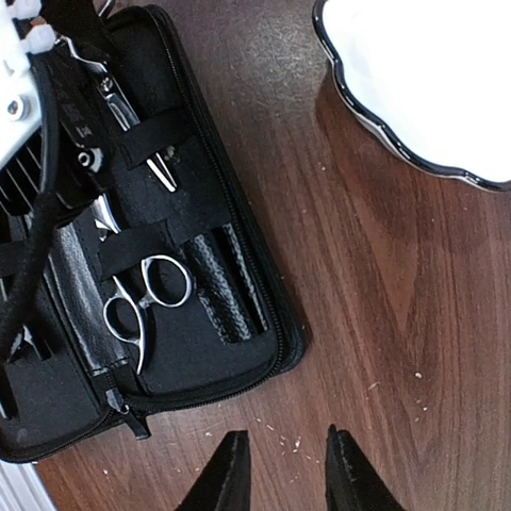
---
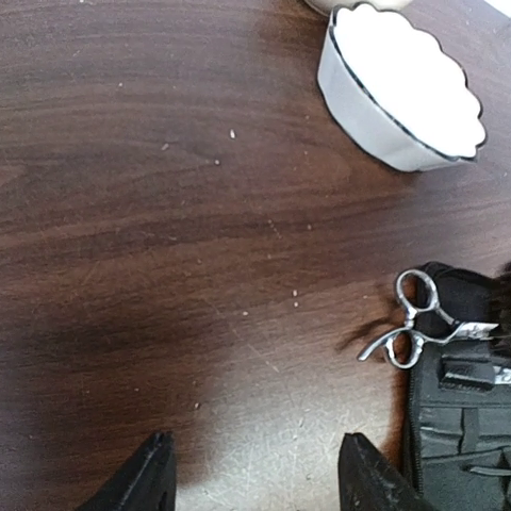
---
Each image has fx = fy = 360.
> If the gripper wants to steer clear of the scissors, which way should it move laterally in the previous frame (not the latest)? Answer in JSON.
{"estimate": "right"}
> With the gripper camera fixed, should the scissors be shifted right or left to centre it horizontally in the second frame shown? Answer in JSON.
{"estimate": "left"}
